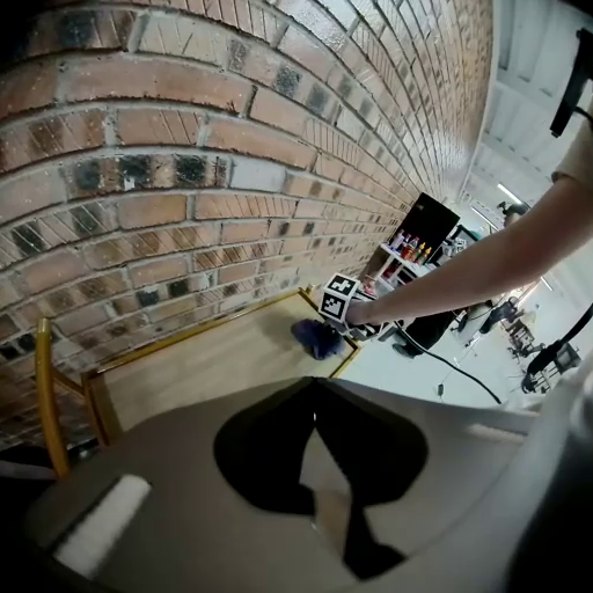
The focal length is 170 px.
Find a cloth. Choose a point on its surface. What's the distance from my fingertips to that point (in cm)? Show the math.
Where the fingertips would meet: pixel (321, 374), depth ~ 11.0 cm
Cloth: pixel (314, 339), depth ~ 46.4 cm
Ahead = object depth - fingertip depth = 46.4 - 11.0 = 35.4 cm
Right of the fingertips ~ 0.6 cm
Down from the fingertips ~ 7.2 cm
Distance = sqrt(ahead**2 + right**2 + down**2) = sqrt(35.4**2 + 0.6**2 + 7.2**2) = 36.1 cm
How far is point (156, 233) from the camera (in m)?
0.221
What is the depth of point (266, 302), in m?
0.503
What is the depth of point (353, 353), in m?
0.493
